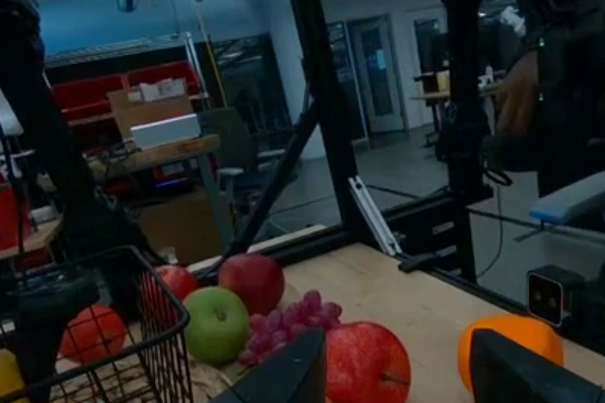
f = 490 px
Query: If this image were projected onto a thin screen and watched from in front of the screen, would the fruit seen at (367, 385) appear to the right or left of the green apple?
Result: Right
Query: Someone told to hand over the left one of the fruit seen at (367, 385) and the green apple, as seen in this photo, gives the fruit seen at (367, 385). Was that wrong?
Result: Yes
